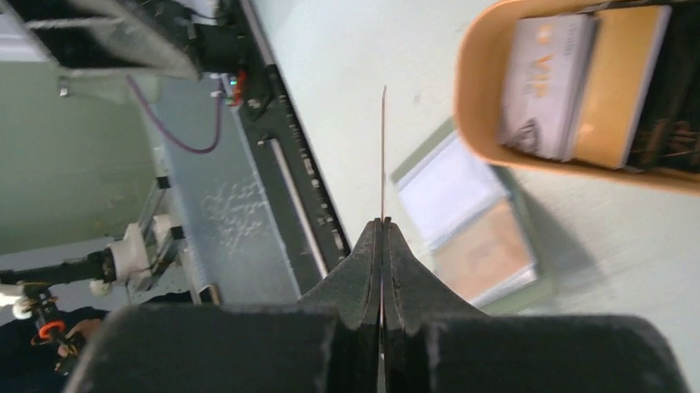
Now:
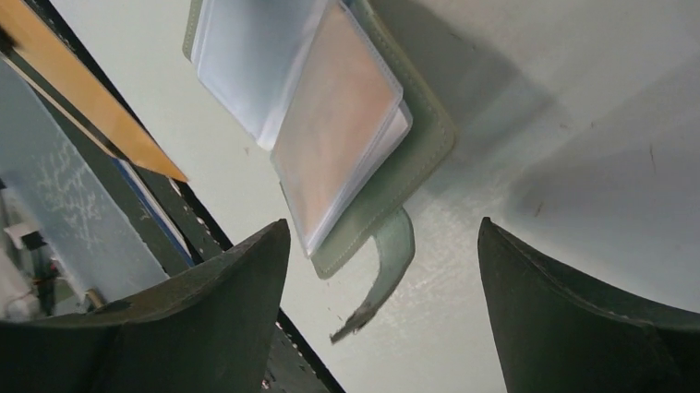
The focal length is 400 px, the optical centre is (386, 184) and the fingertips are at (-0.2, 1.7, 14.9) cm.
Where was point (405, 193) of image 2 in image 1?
[520, 306]
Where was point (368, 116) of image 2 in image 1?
[511, 265]
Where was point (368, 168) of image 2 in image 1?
[504, 291]
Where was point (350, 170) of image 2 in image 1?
[492, 286]
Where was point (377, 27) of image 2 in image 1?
[525, 220]
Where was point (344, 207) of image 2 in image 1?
[484, 303]
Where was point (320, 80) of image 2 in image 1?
[483, 233]
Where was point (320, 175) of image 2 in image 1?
[471, 281]
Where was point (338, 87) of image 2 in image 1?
[495, 243]
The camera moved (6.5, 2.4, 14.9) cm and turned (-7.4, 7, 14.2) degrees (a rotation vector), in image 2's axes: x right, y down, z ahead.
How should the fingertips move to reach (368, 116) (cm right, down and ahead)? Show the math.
Match in image 1: (511, 265)
Lens distortion: small
Without the rotation = (511, 265) rotated by (7.4, -7, -14.2) degrees = (467, 185)
Shift in x = 467 - 368 = 99 px
Pixels from centre = 467 - 386 = 81 px
Depth = (focal length · move right - pixels from centre · move ahead) / shift = (400 · 6.5 - 81 · 14.9) / 99 = (2600 - 1206.9) / 99 = 1393.1 / 99 = 14.1 cm
Right of the camera = (x - centre x) · depth / focal length = (368 - 386) · 14.1 / 400 = -0.6 cm
Down from the camera = (y - centre y) · depth / focal length = (116 - 184) · 14.1 / 400 = -2.4 cm
From the fingertips = (right, down, depth) - fingertips = (-0.6, -2.4, 14.1) - (-0.2, 1.7, 14.9) = (-0.4, -4.1, -0.8) cm
Between the fingers? no
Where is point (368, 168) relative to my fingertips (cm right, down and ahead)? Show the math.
Match in image 1: (504, 291)
Lens distortion: small
Without the rotation = (504, 291) rotated by (7.4, -7, -14.2) degrees = (466, 211)
Shift in x = 466 - 368 = 98 px
Pixels from centre = 466 - 386 = 80 px
Depth = (focal length · move right - pixels from centre · move ahead) / shift = (400 · 6.5 - 80 · 14.9) / 98 = (2600 - 1192) / 98 = 1408 / 98 = 14.4 cm
Right of the camera = (x - centre x) · depth / focal length = (368 - 386) · 14.4 / 400 = -0.6 cm
Down from the camera = (y - centre y) · depth / focal length = (168 - 184) · 14.4 / 400 = -0.6 cm
From the fingertips = (right, down, depth) - fingertips = (-0.6, -0.6, 14.4) - (-0.2, 1.7, 14.9) = (-0.4, -2.3, -0.5) cm
Between the fingers? no
